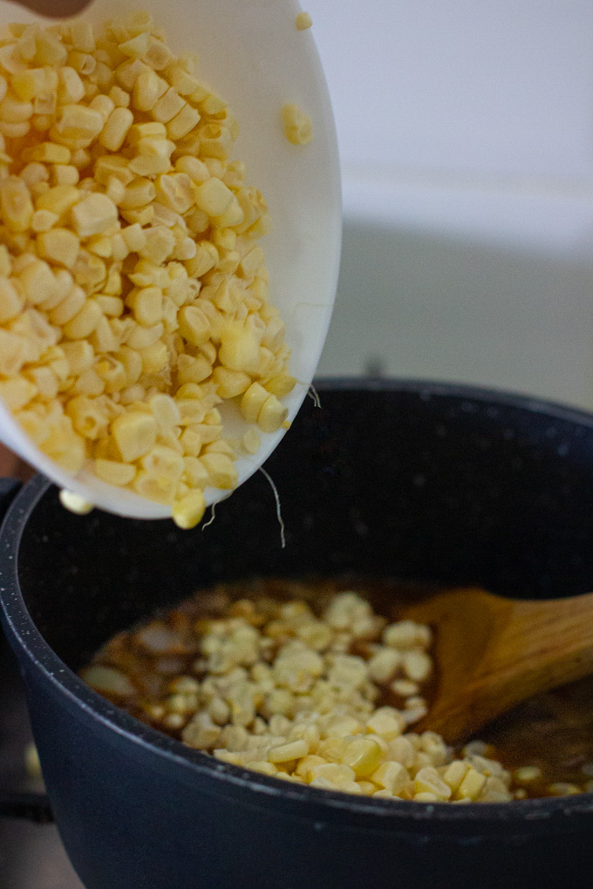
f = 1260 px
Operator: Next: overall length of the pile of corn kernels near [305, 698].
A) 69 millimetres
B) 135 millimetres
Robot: B) 135 millimetres
